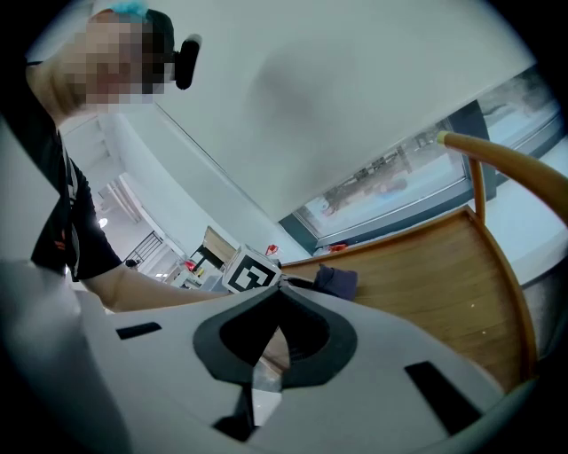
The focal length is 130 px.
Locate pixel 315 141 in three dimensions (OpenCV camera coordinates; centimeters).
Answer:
(10.3, -25.4, 37.6)

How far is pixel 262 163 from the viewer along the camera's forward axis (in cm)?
52.5

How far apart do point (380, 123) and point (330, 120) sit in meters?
0.137

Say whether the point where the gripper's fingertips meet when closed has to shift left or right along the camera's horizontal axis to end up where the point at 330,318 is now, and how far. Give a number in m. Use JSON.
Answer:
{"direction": "right", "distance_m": 0.033}

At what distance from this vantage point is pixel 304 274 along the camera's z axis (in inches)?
15.17

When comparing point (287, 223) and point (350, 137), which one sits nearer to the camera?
point (350, 137)

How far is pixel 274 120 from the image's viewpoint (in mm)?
383

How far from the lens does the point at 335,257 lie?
337 millimetres

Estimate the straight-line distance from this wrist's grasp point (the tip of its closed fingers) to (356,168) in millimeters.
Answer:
413

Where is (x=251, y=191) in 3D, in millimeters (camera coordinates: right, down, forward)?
(-158, -157, 666)

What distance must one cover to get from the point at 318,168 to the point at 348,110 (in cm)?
20.4

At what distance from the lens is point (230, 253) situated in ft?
2.361

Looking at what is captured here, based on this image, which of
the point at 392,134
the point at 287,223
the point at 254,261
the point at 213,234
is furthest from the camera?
the point at 287,223

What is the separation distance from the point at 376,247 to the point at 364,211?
0.565 m

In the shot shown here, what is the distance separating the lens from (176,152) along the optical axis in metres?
0.554

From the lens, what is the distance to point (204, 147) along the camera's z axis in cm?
60.8

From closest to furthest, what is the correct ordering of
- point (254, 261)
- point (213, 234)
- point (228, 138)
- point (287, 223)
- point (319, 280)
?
1. point (254, 261)
2. point (319, 280)
3. point (228, 138)
4. point (213, 234)
5. point (287, 223)

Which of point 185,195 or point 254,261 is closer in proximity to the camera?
point 254,261

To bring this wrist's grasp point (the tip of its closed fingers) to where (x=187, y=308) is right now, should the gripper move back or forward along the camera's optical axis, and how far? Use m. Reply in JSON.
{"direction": "back", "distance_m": 0.046}

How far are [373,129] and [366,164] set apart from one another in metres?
0.104

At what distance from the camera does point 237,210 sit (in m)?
0.665

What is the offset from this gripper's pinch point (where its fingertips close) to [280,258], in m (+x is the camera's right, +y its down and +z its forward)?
(-0.002, 0.126, 0.544)

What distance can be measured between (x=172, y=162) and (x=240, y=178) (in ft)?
1.222

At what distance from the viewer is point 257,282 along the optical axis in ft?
0.583

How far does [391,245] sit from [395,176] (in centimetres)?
58.3

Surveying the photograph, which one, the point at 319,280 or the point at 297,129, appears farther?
the point at 297,129

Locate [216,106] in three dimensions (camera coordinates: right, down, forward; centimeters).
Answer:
(-27.4, -48.5, 42.2)
